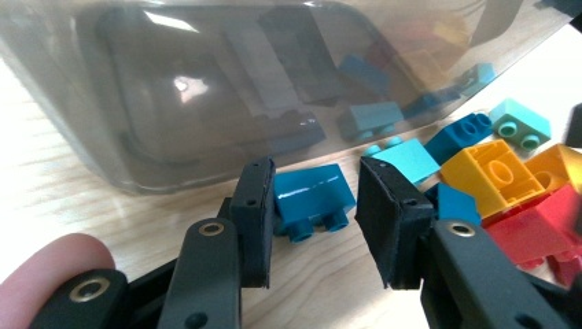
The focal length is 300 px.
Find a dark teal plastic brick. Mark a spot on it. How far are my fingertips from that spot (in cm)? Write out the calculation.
Where the fingertips would meet: pixel (316, 184), depth ≈ 11.4 cm
Dark teal plastic brick: pixel (312, 202), depth ≈ 11.6 cm
Forward = object depth − fingertip depth = 11.6 − 11.4 = 0.2 cm
Right of the fingertips ≈ -0.1 cm
Down from the fingertips ≈ 0.7 cm
Distance = √(forward² + right² + down²) = √(0.2² + (-0.1)² + 0.7²) = 0.7 cm
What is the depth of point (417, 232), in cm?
7.0
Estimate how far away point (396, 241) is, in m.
0.07
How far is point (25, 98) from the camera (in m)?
0.12
